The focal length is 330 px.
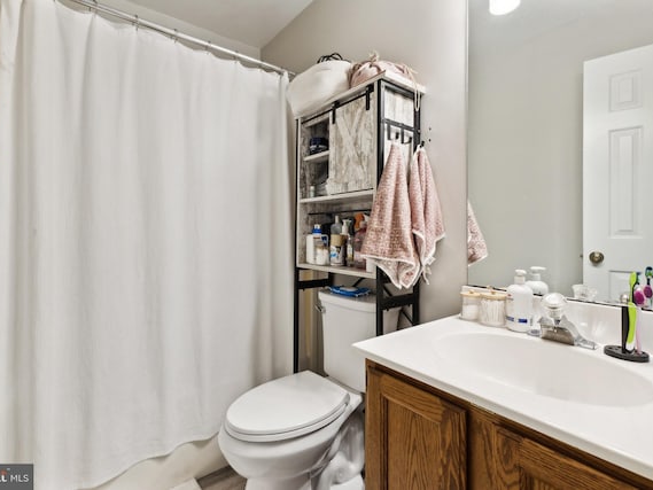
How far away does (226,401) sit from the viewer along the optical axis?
60.7 inches

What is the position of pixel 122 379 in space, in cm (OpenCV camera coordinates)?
(-82, 54, 129)

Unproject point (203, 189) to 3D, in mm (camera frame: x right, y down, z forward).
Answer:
(-559, -250, 1469)

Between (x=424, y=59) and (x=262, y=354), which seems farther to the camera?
(x=262, y=354)

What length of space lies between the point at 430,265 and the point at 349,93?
738mm

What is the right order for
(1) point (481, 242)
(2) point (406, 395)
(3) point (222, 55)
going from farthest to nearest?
(3) point (222, 55) > (1) point (481, 242) > (2) point (406, 395)

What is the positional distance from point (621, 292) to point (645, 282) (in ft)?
0.18

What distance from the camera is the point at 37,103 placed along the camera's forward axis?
1109mm

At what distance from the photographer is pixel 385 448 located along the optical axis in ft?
2.68

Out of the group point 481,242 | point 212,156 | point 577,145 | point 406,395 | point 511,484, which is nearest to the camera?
point 511,484

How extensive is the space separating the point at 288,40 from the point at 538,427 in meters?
2.23

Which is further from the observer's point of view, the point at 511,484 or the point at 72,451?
the point at 72,451

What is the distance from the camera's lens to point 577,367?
810 mm

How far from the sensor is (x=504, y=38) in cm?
110

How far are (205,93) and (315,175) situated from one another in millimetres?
614

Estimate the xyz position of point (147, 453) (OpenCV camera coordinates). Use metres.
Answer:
(-0.74, 0.87, 1.34)

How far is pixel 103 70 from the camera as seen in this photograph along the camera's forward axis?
1.25 meters

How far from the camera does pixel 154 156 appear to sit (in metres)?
1.36

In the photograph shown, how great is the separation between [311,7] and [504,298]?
1.82 metres

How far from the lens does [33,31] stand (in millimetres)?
1100

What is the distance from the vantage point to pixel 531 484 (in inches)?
22.1

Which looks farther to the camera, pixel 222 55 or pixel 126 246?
pixel 222 55

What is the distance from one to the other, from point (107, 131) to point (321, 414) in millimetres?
1344
